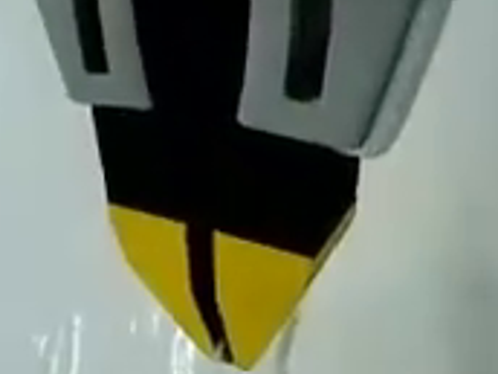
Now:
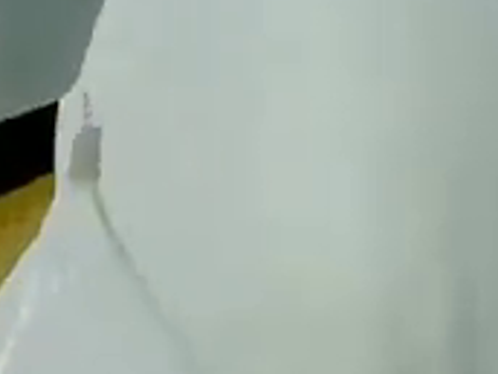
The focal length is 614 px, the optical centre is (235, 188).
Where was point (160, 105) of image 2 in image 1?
hidden
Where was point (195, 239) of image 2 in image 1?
hidden
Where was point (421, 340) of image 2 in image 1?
out of view
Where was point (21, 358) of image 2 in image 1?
out of view
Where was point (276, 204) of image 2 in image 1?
hidden
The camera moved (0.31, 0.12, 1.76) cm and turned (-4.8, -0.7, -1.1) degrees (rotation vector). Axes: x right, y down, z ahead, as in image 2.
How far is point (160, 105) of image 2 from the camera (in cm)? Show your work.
Match in image 1: hidden, so can't triangulate
Estimated depth ≈ 31.3 cm
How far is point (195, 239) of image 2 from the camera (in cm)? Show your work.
Match in image 1: hidden, so can't triangulate
Estimated depth ≈ 26.1 cm
